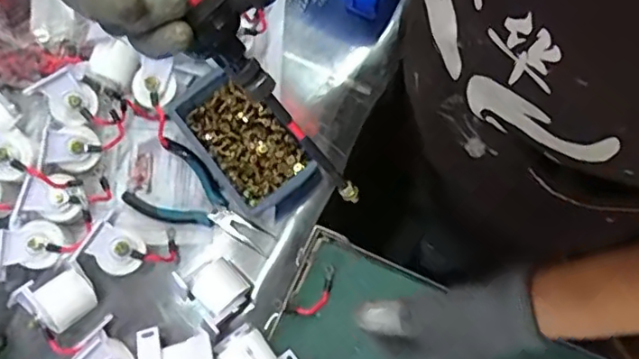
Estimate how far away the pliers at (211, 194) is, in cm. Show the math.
Opposite edges: (121, 195), (273, 243)
Actual span across the view ≈ 16.0 cm
Apparent span = √((273 - 121)² + (243 - 195)²) = 159 px
Focal length ≈ 580 px
Depth = focal length × actual span / apparent span = 580 × 16.0 / 159 = 58.4 cm
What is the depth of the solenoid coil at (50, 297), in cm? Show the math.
Opposite edges: (8, 306), (76, 260)
Actual span across the view ≈ 7.7 cm
Apparent span = √((76 - 8)² + (306 - 260)²) = 82 px
Depth = focal length × actual span / apparent span = 580 × 7.7 / 82 = 54.5 cm
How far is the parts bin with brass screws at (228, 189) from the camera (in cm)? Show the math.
Opposite edges: (187, 89), (286, 197)
Actual span across the view ≈ 14.9 cm
Apparent span = √((286 - 187)² + (197 - 89)²) = 147 px
Depth = focal length × actual span / apparent span = 580 × 14.9 / 147 = 58.8 cm
